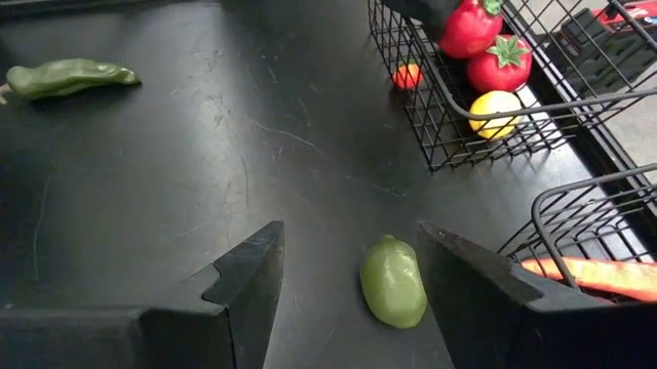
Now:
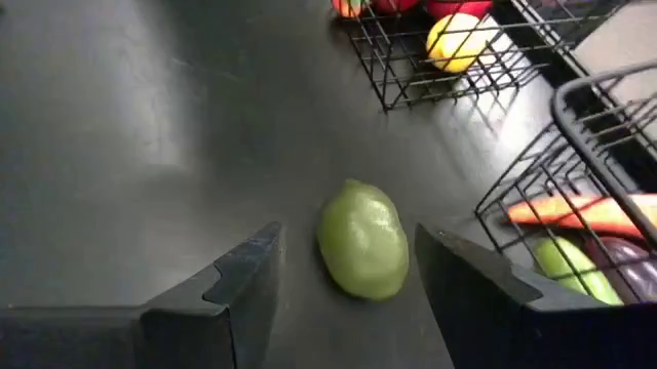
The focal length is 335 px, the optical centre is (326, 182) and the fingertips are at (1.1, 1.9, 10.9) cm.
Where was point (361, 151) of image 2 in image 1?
[404, 206]
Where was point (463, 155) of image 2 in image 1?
[493, 211]
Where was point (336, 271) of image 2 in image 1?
[373, 305]
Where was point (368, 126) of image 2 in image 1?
[414, 186]
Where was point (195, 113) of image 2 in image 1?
[272, 171]
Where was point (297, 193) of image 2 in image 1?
[346, 239]
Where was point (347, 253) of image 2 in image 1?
[381, 293]
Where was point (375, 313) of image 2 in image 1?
[401, 338]
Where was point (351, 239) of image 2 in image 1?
[384, 282]
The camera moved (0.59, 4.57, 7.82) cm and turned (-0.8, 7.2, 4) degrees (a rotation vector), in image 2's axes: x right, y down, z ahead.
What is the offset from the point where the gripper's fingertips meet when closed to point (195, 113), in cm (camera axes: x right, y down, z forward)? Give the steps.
In image 1: (272, 171)
Lens distortion: small
Without the rotation = (272, 171) rotated by (0.8, -7.2, -4) degrees = (227, 171)
Shift in y = 171 - 113 = 58 px
Pixels from centre = 171 - 182 = -11 px
Depth = (focal length * move down - pixels from centre * move ahead) / shift = (335 * 4.57 - (-11) * 7.82) / 58 = (1530.95 - (-86.02)) / 58 = 1616.97 / 58 = 27.9 cm
Right of the camera = (x - centre x) * depth / focal length = (195 - 326) * 27.9 / 335 = -10.9 cm
Down from the camera = (y - centre y) * depth / focal length = (113 - 182) * 27.9 / 335 = -5.7 cm
Offset = (right, down, depth) - fingertips = (-10.9, -5.7, 27.9) - (1.1, 1.9, 10.9) = (-12.0, -7.6, 17.0) cm
Is that point where the fingertips would close? no
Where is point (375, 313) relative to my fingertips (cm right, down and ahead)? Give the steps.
In image 1: (401, 338)
Lens distortion: small, but the point shifts too little to triangulate reliably
Estimated depth ~ 21.9 cm
Right of the camera = (x - centre x) * depth / focal length = (375 - 326) * 21.9 / 335 = 3.2 cm
Down from the camera = (y - centre y) * depth / focal length = (313 - 182) * 21.9 / 335 = 8.6 cm
Offset = (right, down, depth) - fingertips = (3.2, 8.6, 21.9) - (1.1, 1.9, 10.9) = (2.1, 6.7, 11.0) cm
Is that point where the fingertips would close? no
